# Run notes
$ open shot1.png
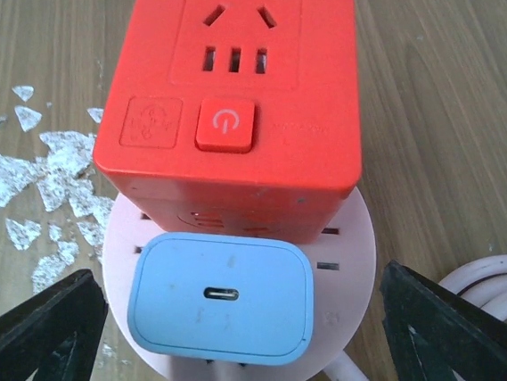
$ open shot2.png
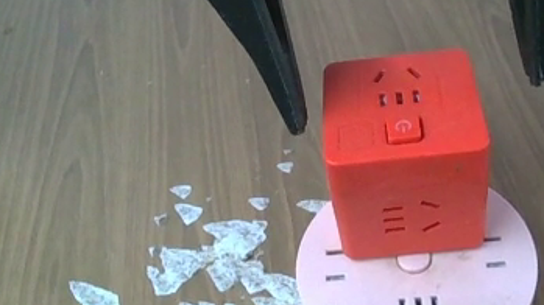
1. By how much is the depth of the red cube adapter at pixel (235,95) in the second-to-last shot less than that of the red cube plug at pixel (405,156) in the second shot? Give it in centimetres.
13.0
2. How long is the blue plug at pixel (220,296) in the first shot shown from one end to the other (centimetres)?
4.2
